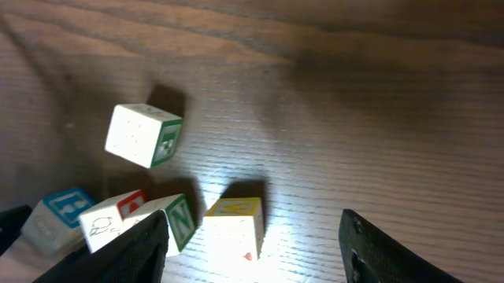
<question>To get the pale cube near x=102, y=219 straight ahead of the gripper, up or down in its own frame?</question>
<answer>down</answer>
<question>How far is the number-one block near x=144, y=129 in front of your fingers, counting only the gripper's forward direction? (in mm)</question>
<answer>about 63 mm</answer>
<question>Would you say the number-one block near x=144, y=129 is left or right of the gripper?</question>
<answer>left</answer>
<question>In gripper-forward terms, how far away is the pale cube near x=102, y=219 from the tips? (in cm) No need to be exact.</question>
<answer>about 5 cm</answer>
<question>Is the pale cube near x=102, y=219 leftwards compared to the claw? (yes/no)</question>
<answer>yes</answer>
